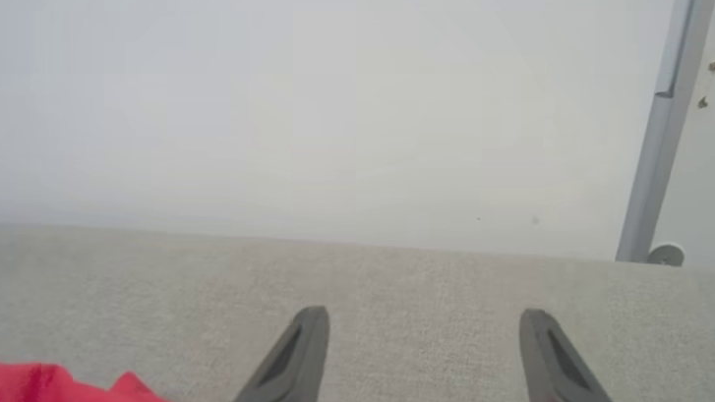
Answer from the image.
Input: What's the distance between the point at x=374, y=198 and the point at x=385, y=238, in cm? Roughly is fine. Digits only.
Output: 6
Input: From the camera, how far is the point at x=49, y=249, in cm? Roughly is fine. Digits only.
Output: 47
Input: Distance of the point at x=374, y=198 from the lens, in cm? Roughly is fine. Digits only.
Output: 59
Input: What's the camera depth reading for the point at x=223, y=45, in cm? Roughly is fine. Digits only.
Output: 55
Input: I want to know how far the point at x=162, y=16 is from the camera. (Unit: cm) Roughly is fine. Digits only.
Output: 54
Input: Work out how far the point at x=327, y=207 is from the camera's viewpoint. (Unit: cm) Roughly is fine. Digits only.
Output: 61
Input: Compute the depth of the point at x=385, y=238 in camera coordinates. (Unit: cm) Roughly is fine. Digits only.
Output: 61
